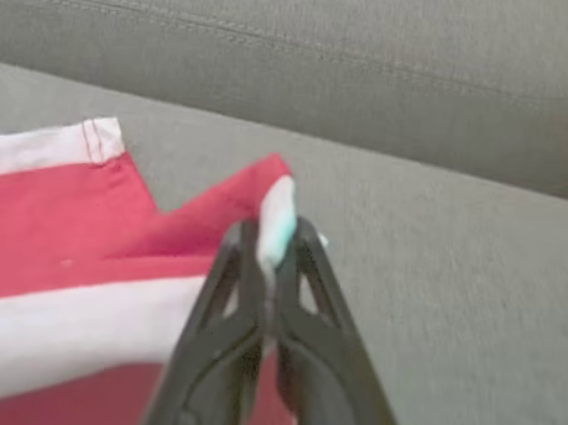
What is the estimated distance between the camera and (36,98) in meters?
0.289

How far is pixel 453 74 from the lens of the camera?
41.0 cm

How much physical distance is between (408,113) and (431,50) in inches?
1.73

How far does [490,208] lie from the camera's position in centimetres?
29.3

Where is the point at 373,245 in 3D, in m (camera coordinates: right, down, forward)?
(0.038, 0.014, 0.262)

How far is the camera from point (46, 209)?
0.242m

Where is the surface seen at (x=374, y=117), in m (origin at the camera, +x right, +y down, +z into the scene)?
(0.062, -0.065, 0.423)

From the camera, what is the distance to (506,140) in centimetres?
43.1

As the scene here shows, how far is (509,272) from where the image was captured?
0.269 meters

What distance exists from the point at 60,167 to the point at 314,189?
0.112m

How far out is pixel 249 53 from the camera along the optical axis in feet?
1.326

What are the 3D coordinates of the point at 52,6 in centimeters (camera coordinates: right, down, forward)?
(-15.5, -13.8, 39.8)

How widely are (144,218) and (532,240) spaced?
0.573 feet

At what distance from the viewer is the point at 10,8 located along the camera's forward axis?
1.309 ft

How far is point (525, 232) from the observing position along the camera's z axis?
0.287m

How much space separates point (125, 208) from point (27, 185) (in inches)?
1.66
